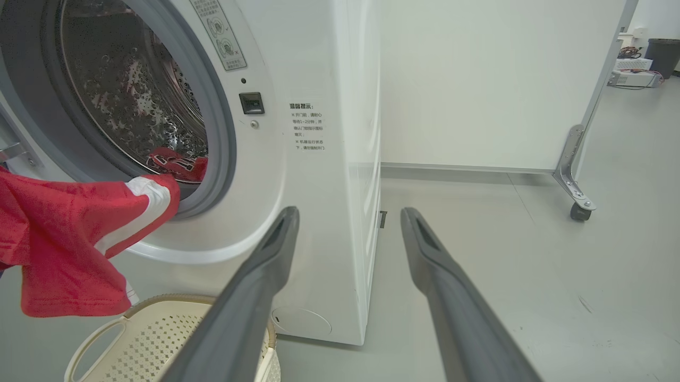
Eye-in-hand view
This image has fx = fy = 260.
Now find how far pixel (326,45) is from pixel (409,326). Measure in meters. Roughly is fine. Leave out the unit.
0.51
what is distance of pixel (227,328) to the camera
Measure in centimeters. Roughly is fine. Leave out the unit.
6
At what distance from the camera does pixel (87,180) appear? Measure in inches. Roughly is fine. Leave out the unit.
15
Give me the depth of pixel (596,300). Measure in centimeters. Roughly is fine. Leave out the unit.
52
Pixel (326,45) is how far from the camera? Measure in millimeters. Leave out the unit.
197
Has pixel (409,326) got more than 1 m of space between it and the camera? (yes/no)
No
